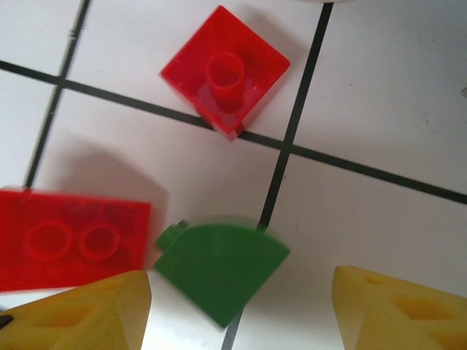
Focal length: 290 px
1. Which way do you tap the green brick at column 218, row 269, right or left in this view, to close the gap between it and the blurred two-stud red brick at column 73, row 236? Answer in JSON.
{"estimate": "left"}
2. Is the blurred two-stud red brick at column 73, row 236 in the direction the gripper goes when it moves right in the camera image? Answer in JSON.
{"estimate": "no"}
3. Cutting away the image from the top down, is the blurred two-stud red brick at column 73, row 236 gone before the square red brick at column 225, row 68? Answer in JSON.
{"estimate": "no"}
